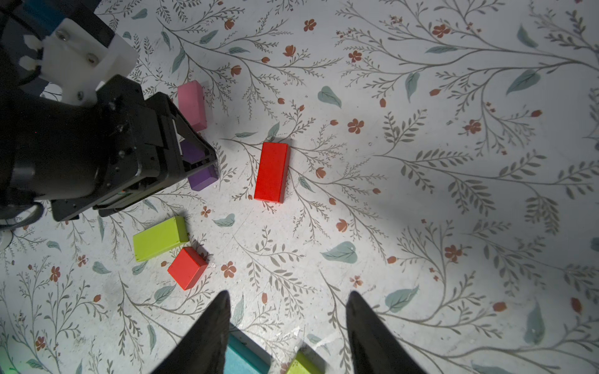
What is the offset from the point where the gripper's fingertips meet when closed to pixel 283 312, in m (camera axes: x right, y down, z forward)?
(-0.008, 0.069, 0.112)

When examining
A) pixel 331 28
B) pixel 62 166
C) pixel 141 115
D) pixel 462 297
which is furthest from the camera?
pixel 331 28

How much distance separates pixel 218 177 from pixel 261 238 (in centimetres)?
8.8

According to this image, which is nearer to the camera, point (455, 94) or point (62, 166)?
point (62, 166)

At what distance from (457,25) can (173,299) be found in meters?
0.420

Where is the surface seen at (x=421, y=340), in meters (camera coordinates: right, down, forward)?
(0.113, 0.125, 0.179)

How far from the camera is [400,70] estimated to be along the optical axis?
0.756 feet

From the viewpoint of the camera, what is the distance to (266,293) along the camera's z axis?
0.215m

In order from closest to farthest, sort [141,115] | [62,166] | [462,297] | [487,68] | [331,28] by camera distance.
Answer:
[62,166]
[141,115]
[462,297]
[487,68]
[331,28]

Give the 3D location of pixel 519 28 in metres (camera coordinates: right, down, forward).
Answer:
(0.232, -0.145, 0.212)

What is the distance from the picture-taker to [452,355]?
173 mm

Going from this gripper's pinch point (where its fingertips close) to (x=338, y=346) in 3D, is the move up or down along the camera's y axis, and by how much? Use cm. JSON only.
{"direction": "down", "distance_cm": 8.8}

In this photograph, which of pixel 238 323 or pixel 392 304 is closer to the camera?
pixel 392 304

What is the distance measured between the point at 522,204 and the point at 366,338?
21.0cm

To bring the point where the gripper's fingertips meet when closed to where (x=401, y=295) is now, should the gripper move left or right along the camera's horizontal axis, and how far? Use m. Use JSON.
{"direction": "right", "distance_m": 0.099}

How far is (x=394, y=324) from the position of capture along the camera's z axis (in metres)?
0.186

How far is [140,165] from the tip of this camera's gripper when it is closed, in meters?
0.109

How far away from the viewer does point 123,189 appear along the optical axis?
0.133 metres

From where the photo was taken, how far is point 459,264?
18.4 centimetres

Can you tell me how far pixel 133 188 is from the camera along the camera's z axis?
135 mm

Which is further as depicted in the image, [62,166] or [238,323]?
[238,323]

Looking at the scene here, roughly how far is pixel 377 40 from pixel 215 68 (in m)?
0.209

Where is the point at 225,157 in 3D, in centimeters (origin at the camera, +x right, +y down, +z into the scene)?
(-7.9, -2.9, 25.8)

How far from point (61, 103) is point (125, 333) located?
9.85 inches

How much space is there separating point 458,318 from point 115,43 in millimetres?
343

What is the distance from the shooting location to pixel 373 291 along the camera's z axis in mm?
194

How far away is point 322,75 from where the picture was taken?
251 mm
